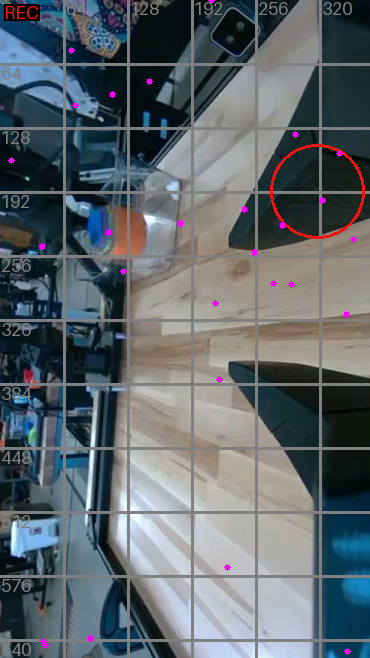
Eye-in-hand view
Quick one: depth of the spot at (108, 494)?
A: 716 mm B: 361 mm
A
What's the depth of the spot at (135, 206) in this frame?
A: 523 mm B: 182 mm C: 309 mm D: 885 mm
A
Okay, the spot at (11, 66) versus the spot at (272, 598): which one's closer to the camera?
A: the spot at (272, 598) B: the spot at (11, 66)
A
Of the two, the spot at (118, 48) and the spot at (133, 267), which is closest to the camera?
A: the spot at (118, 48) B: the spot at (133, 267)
B
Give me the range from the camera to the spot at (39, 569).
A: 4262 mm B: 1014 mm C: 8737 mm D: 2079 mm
A
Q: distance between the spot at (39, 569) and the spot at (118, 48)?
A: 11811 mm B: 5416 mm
B
